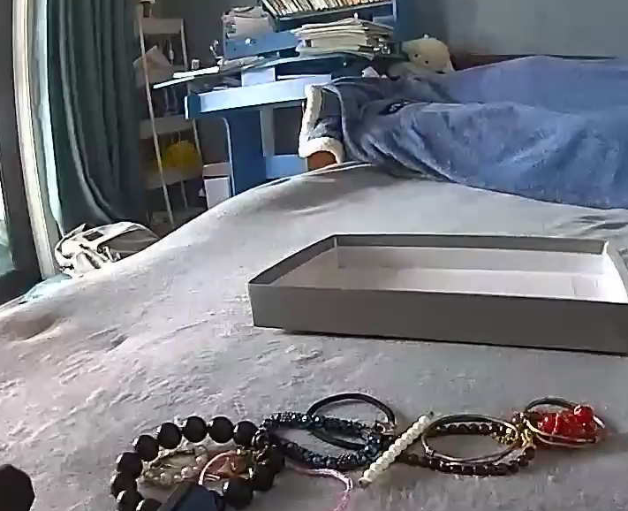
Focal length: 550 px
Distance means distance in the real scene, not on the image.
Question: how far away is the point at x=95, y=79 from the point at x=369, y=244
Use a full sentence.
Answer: The segment joining the point at x=369, y=244 and the point at x=95, y=79 has a length of 1.869 meters.

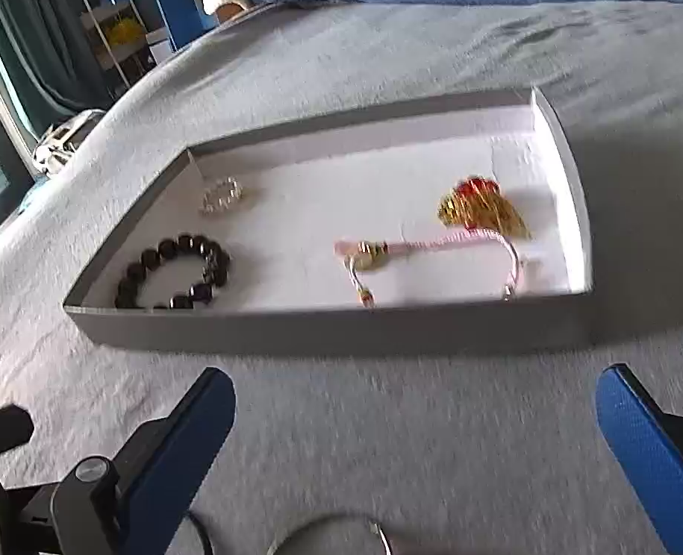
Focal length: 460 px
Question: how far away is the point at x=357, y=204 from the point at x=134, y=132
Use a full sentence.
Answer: The segment joining the point at x=134, y=132 and the point at x=357, y=204 has a length of 0.415 meters.

